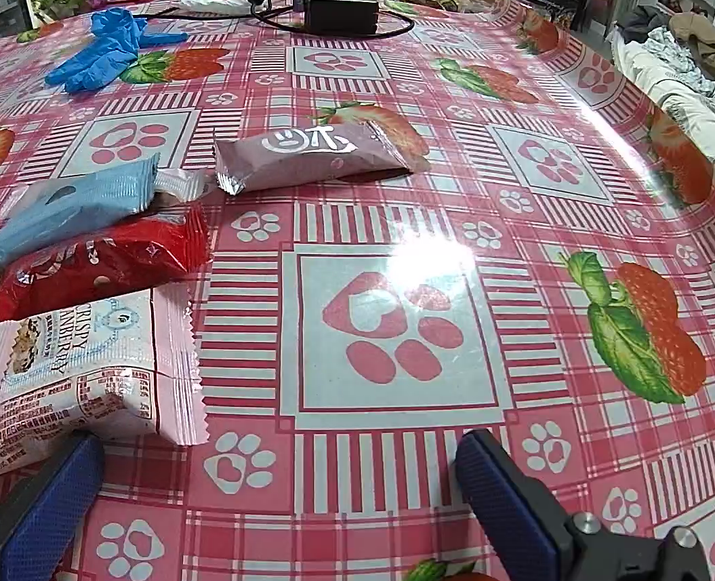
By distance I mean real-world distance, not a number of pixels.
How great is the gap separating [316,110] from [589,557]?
0.237m

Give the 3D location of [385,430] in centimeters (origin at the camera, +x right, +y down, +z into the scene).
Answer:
(0.9, 3.9, 11.4)

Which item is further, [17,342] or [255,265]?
[255,265]

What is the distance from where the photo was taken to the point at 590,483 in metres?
0.111

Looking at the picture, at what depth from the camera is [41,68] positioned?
0.902 feet

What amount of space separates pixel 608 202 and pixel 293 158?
0.609 feet

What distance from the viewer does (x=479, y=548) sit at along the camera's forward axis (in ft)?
0.315

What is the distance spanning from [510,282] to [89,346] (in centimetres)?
14.8

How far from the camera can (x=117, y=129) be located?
197 mm

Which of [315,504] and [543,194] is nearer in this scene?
[315,504]

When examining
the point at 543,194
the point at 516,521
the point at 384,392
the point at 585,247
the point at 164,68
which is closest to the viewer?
the point at 516,521

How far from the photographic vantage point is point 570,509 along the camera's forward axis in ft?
0.346

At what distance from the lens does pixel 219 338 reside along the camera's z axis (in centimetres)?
12.4

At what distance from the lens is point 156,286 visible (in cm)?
12.0

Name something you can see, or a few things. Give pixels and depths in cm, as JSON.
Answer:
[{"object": "red pack", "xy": [106, 264], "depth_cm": 11.6}, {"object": "mauve pack", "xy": [313, 156], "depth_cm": 17.0}, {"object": "white cranberry-crisp pack", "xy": [38, 383], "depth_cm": 8.4}, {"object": "light blue pack", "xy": [72, 207], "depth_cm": 12.5}, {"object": "strawberry tablecloth", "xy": [391, 342], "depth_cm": 13.2}]

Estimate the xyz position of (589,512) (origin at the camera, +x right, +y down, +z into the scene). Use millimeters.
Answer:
(79, 68, 105)

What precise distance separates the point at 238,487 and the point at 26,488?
54 mm

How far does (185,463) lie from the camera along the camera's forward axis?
0.321ft
